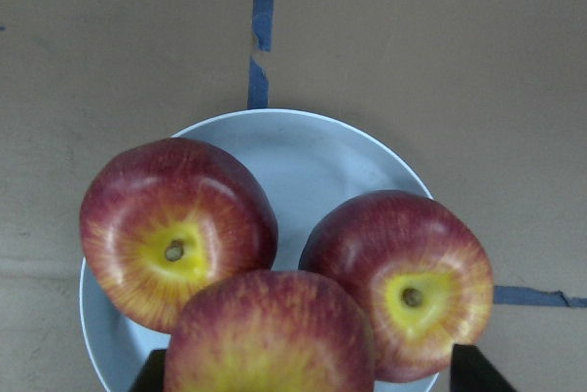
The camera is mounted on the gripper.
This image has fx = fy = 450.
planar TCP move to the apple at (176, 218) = left: 1.9 inches / up: 1.9 inches
